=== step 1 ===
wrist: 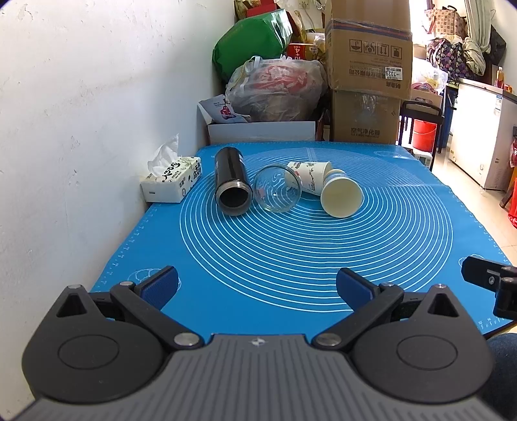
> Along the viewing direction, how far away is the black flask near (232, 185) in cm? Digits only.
39
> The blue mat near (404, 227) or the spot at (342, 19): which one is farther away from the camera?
spot at (342, 19)
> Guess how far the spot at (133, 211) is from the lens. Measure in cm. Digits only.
44
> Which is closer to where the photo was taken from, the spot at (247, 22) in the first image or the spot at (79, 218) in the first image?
spot at (79, 218) in the first image
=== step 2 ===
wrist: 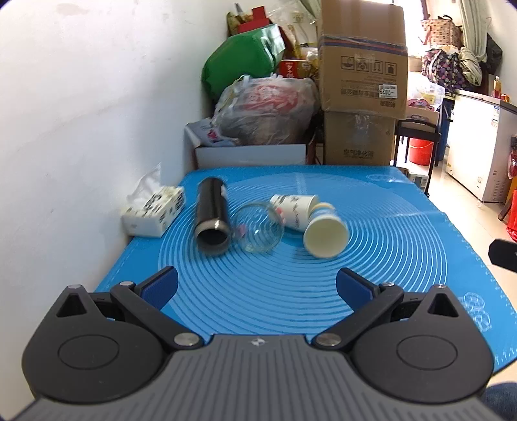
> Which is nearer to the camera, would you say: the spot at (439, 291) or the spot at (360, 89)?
spot at (439, 291)
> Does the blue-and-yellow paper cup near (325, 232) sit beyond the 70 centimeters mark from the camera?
nope
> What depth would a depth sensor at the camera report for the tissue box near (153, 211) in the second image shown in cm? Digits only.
44
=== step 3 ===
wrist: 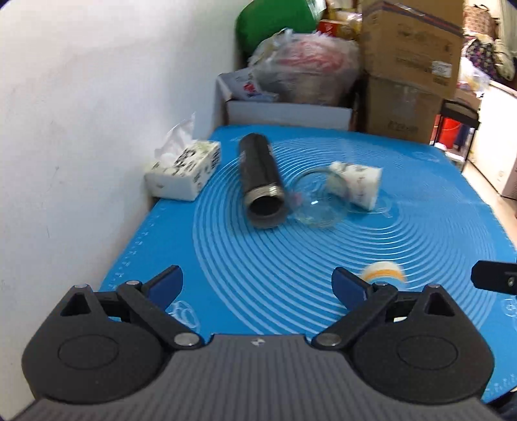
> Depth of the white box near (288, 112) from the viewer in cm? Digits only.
64
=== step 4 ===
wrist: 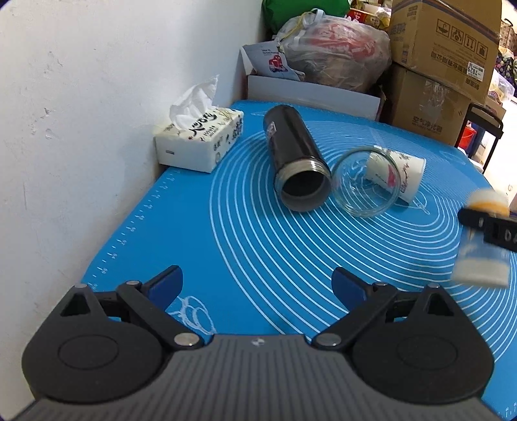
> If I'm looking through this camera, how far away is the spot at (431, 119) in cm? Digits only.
56
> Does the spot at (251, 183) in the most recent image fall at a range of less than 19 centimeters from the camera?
nope
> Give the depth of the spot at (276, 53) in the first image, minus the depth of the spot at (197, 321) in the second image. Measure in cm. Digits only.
48
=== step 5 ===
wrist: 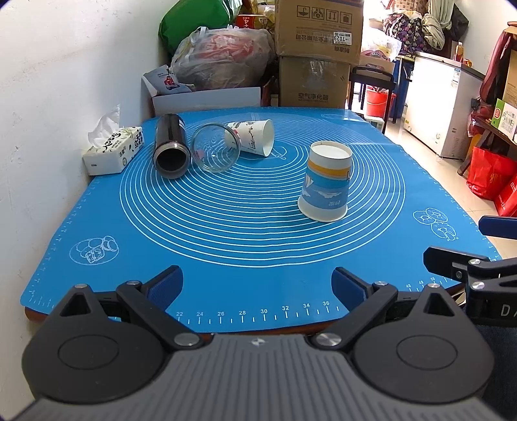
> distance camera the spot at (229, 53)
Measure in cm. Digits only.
68
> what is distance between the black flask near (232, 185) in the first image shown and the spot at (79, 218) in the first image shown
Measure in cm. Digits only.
26
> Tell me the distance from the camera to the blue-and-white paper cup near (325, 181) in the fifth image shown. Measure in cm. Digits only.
27
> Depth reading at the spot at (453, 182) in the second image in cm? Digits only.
167
